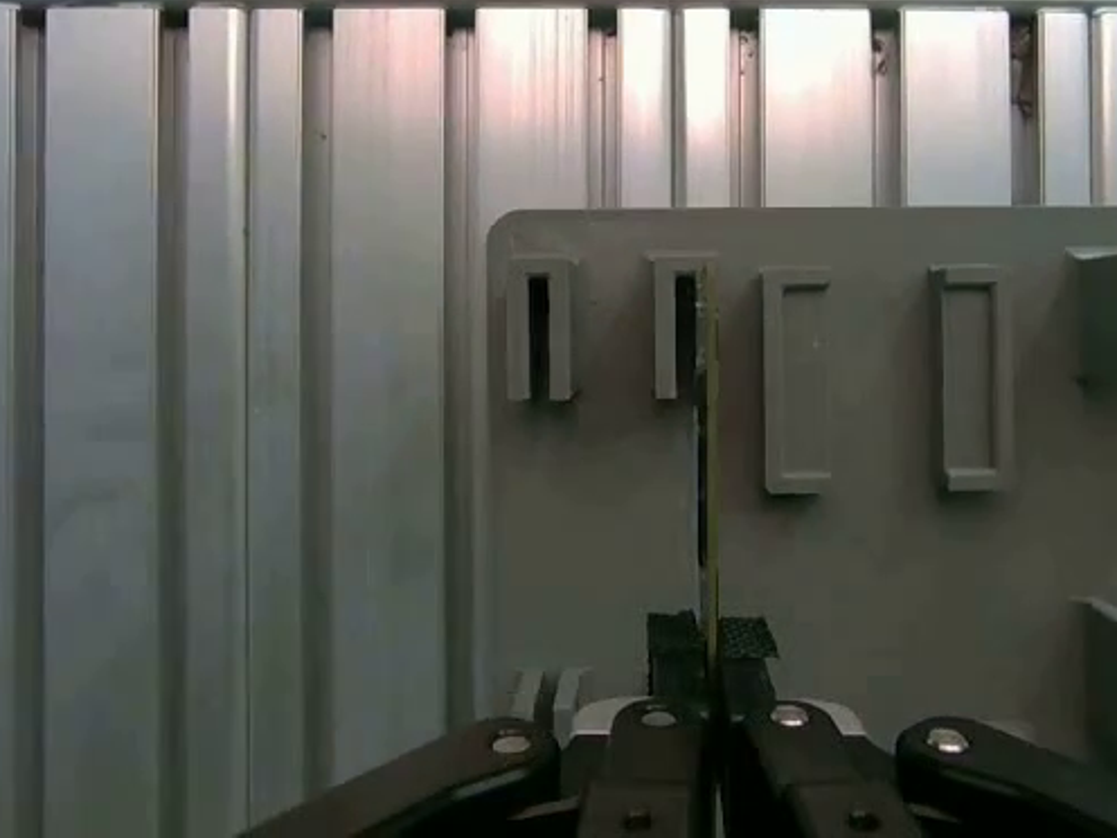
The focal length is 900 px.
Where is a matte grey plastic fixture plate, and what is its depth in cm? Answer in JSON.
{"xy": [933, 487], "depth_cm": 24.0}
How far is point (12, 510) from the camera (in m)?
0.243
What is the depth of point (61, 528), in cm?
24.3
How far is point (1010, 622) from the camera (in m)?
0.241
